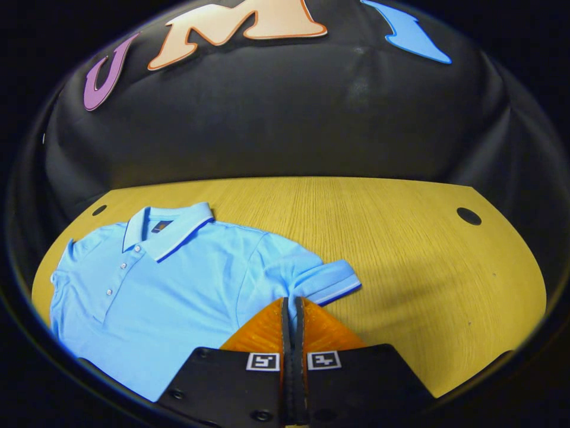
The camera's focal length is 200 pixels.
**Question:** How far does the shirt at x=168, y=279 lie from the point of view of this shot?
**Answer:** about 172 mm

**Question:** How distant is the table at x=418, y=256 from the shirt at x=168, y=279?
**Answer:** about 288 mm

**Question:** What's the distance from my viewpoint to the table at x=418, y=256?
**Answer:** about 177 mm

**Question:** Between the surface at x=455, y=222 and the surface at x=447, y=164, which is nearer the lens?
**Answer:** the surface at x=455, y=222

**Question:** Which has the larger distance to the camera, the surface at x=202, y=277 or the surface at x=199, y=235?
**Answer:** the surface at x=199, y=235

